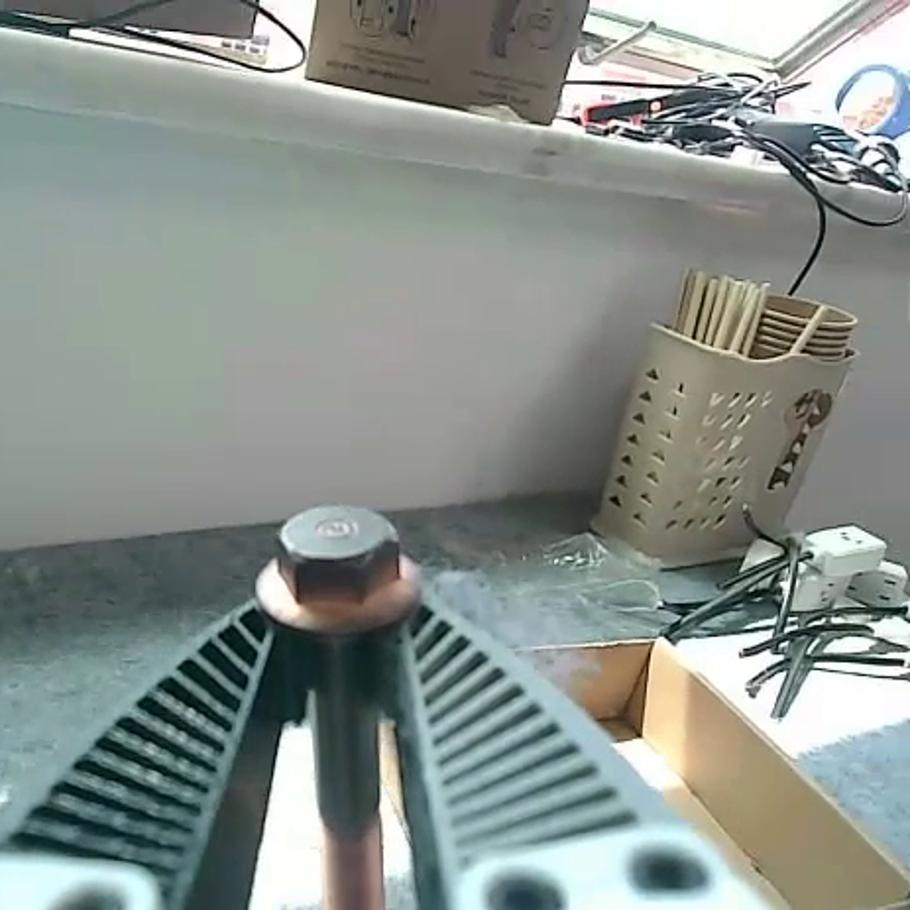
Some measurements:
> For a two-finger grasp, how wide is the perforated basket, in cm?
About 14.0 centimeters
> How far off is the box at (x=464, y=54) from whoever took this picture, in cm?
About 51.2 centimeters
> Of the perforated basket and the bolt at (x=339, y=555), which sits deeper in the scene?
The perforated basket
